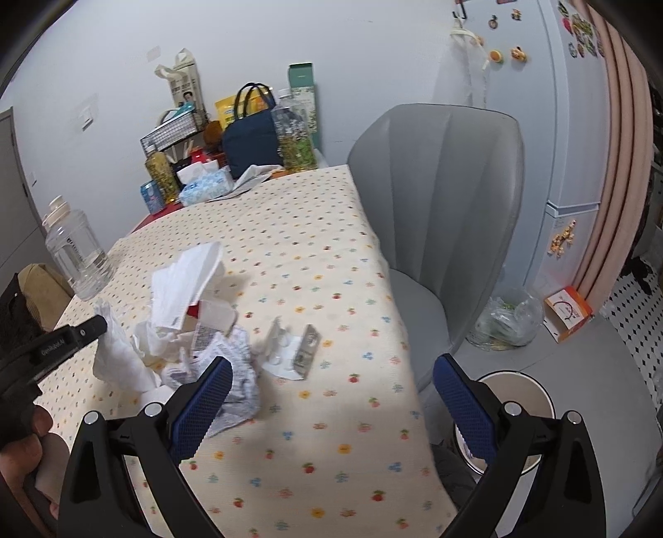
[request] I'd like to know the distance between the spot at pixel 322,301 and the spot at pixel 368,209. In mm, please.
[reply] roughly 486 mm
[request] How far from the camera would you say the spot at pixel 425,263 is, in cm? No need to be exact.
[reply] roughly 63 cm
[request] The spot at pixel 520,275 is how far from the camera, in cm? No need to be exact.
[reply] roughly 89 cm
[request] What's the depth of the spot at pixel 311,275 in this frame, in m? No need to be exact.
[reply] roughly 0.28 m
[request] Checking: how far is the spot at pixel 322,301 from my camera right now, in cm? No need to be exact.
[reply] roughly 24 cm
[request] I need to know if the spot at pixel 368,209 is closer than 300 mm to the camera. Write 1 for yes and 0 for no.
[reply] 0
